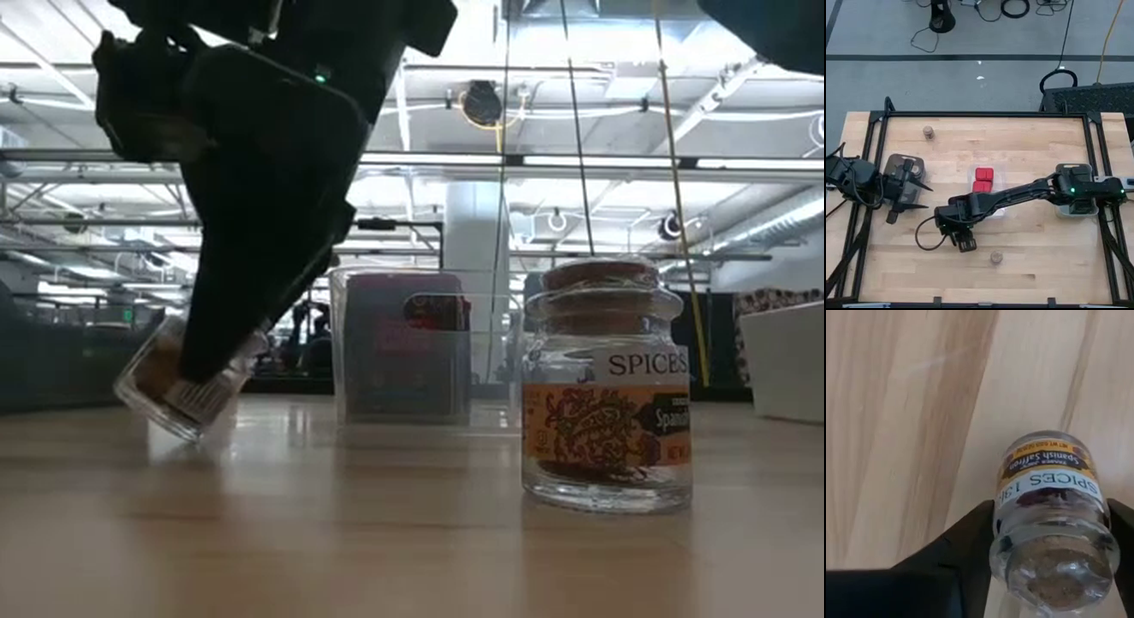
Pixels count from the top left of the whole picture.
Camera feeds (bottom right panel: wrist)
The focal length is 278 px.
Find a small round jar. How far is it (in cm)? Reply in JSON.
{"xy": [1051, 527], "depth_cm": 7.3}
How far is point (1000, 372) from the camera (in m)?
0.130
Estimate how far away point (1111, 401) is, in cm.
12.7
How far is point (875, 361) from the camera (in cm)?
13.4
